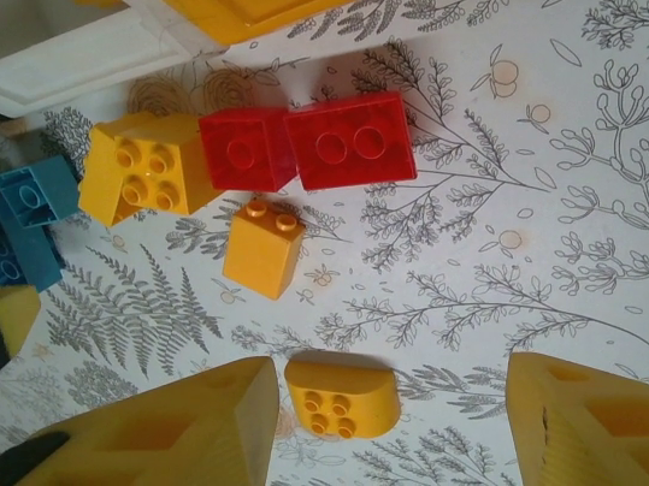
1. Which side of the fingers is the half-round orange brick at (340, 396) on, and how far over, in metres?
left by 0.024 m
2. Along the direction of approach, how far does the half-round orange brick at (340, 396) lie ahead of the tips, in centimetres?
10.6 cm
